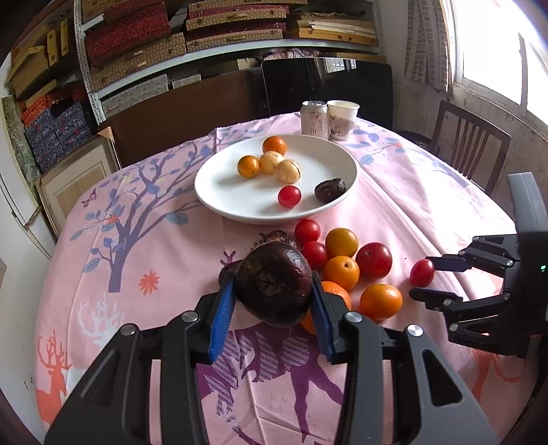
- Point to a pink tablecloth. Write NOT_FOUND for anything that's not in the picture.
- column 404, row 205
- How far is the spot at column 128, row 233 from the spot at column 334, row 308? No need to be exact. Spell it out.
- thirty-four centimetres
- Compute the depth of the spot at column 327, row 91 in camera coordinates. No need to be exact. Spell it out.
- one hundred two centimetres
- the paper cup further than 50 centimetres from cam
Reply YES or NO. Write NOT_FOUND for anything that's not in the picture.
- NO
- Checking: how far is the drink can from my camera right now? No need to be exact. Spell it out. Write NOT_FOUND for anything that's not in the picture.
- forty centimetres
